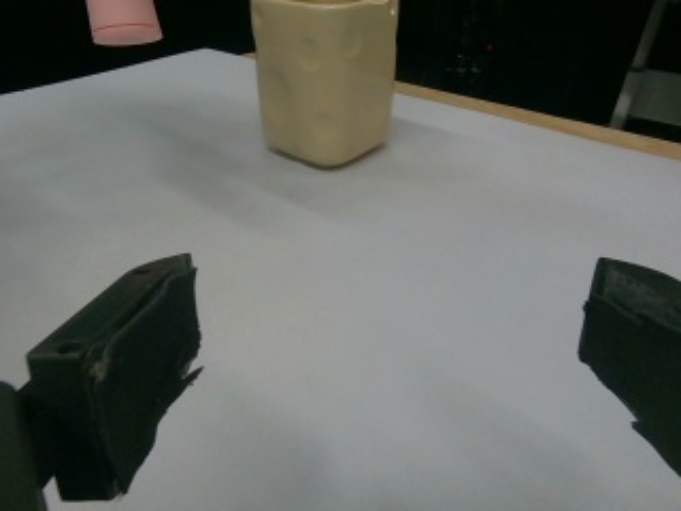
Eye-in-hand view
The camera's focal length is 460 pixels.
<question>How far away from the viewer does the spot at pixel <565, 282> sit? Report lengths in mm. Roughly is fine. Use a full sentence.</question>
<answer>Along the camera's viewing axis, the spot at pixel <565, 282> is 241 mm out.</answer>
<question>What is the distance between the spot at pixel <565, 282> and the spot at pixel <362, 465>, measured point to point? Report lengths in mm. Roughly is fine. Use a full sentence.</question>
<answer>The direct distance between the spot at pixel <565, 282> and the spot at pixel <362, 465> works out to 148 mm.</answer>
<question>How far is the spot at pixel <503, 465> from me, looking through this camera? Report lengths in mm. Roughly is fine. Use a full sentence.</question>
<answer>Relative to the camera, the spot at pixel <503, 465> sits at a depth of 161 mm.</answer>
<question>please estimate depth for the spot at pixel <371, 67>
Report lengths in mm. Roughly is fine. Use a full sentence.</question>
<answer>In camera coordinates, the spot at pixel <371, 67> has a depth of 320 mm.</answer>
